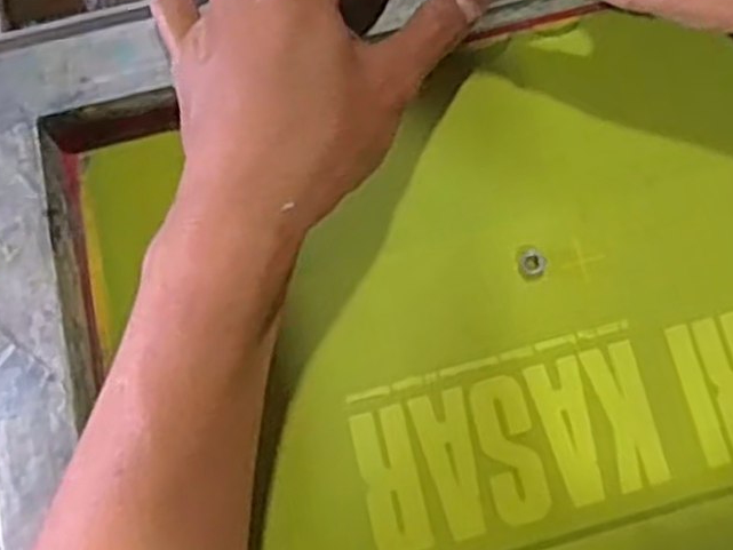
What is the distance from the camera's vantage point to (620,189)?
1.136 ft

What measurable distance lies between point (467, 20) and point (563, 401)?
151 millimetres

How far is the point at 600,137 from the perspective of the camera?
351 millimetres

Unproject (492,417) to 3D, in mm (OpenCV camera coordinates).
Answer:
(49, 52, 342)

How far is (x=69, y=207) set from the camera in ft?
1.198

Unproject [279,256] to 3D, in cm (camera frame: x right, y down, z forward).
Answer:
(-2.6, -0.7, 27.3)

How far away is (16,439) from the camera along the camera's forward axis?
335 millimetres

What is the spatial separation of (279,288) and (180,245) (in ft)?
0.107

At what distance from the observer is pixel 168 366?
0.863 ft

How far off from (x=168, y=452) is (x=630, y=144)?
212 mm

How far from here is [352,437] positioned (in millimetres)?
347

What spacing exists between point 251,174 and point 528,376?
0.460ft

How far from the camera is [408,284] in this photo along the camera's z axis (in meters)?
0.352

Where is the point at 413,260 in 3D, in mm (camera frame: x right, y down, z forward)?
(20, -8, 354)

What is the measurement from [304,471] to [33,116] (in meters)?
0.173

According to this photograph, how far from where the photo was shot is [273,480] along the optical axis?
348mm

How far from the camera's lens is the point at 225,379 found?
0.268 meters
